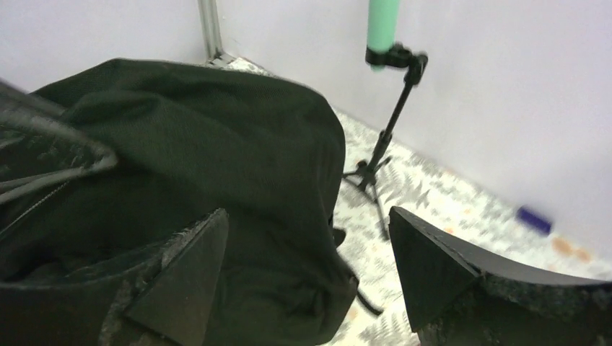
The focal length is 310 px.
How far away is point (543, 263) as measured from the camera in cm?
58.7

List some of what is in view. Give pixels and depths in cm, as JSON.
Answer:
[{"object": "bag", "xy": [202, 144], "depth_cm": 15.6}]

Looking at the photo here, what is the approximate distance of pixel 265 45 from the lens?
73.7 cm

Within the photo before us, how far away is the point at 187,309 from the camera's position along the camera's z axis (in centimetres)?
10.0

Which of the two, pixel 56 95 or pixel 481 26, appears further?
pixel 481 26

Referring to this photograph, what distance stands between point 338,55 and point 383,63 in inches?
10.92

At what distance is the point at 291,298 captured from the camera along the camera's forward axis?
0.963 feet

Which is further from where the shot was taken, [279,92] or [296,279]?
[296,279]

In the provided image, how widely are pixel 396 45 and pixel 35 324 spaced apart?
1.342 ft

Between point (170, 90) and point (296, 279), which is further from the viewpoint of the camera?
point (296, 279)

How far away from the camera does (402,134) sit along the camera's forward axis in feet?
2.278

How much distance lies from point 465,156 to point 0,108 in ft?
2.243

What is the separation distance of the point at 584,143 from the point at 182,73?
0.601 m

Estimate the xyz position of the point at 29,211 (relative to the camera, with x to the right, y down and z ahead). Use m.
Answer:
(-0.136, 0.017, 0.150)

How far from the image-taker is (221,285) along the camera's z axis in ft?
0.914

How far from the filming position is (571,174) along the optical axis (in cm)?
53.8

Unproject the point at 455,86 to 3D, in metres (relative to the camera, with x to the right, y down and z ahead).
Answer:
(0.258, -0.159, 0.548)

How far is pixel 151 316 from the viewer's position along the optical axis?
0.258 feet
